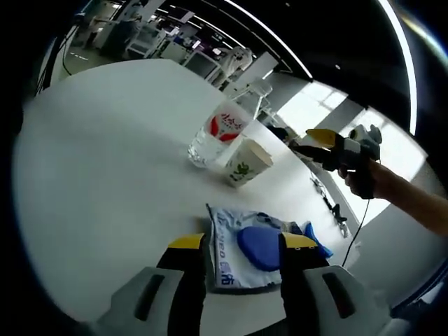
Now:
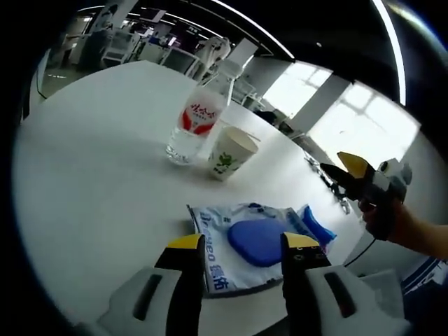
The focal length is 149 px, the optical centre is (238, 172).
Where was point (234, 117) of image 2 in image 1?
[250, 130]
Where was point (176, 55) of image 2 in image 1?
[199, 59]
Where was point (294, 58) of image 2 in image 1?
[312, 78]
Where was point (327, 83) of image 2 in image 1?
[341, 106]
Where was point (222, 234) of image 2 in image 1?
[232, 236]
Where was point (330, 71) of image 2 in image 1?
[345, 95]
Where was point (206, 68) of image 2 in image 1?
[225, 76]
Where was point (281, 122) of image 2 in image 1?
[292, 140]
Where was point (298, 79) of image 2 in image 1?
[313, 99]
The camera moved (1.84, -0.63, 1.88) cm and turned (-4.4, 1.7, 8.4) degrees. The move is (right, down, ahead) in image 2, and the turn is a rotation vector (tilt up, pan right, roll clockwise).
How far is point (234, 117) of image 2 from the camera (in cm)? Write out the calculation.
Same point in image 1: (250, 130)
Lens distortion: small
With the camera's turn undone = (250, 130) rotated by (4.4, -1.7, -8.4) degrees = (239, 116)
Parallax in x = 239 - 234 = 5 px, too small to triangulate
Depth by eye ≈ 65.9 cm
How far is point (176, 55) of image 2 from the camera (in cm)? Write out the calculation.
Same point in image 1: (199, 59)
Lens distortion: too large to triangulate
Depth by eye ≈ 145.2 cm
